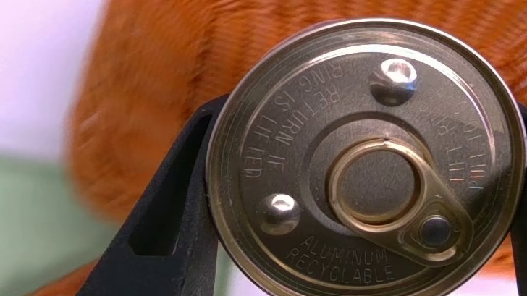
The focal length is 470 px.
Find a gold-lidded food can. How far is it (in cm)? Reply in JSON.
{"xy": [368, 157], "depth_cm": 9.5}
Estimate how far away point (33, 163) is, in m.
0.285
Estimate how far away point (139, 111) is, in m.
0.256
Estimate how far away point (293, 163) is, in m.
0.097
